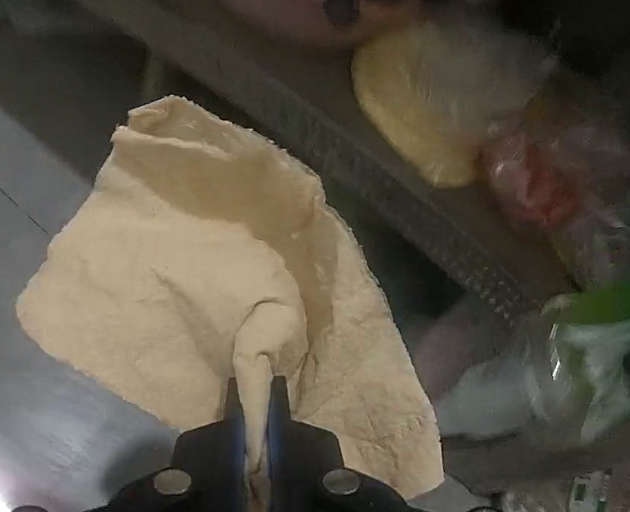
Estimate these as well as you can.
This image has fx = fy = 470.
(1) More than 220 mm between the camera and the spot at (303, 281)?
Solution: no
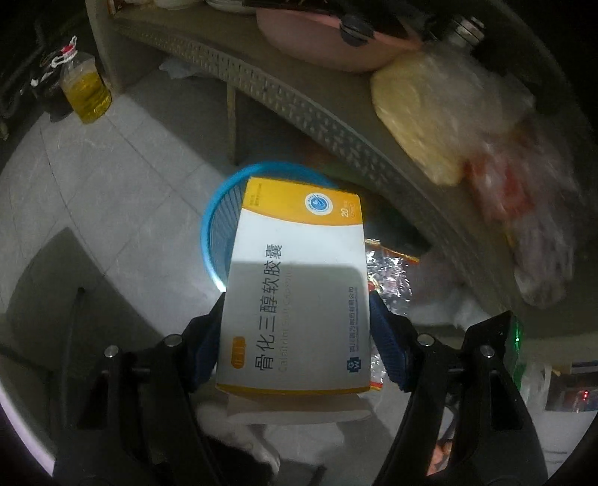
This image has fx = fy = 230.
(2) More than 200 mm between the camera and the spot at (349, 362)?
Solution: no
